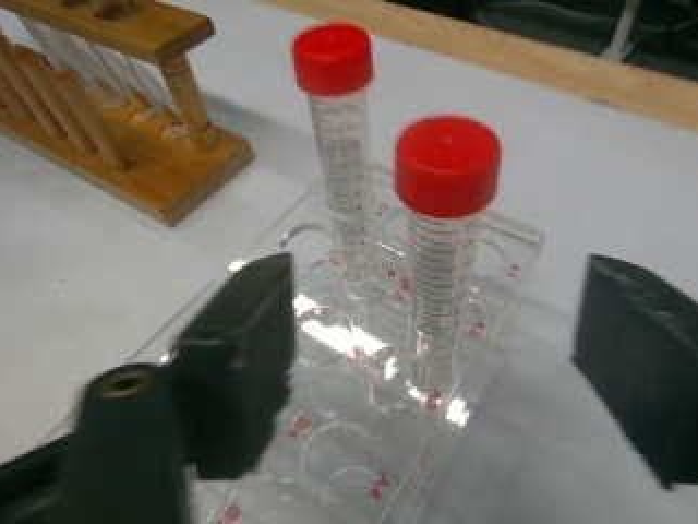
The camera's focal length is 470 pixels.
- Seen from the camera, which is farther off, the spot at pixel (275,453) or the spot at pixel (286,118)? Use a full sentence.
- Between the spot at pixel (275,453) and the spot at pixel (286,118), the more distant from the lens is the spot at pixel (286,118).
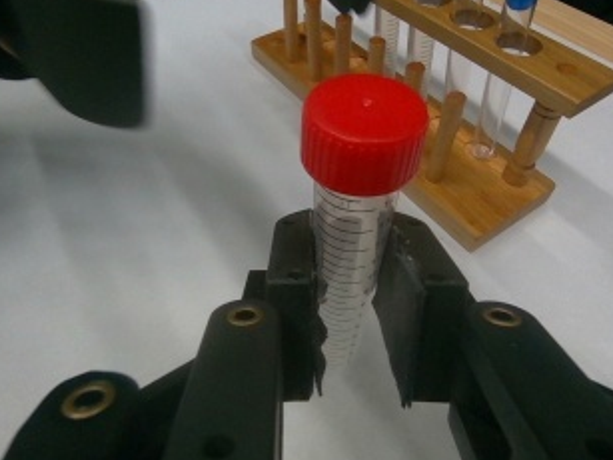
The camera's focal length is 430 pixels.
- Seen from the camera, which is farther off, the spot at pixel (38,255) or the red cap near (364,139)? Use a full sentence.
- Between the spot at pixel (38,255) and the red cap near (364,139), the more distant from the lens is the spot at pixel (38,255).
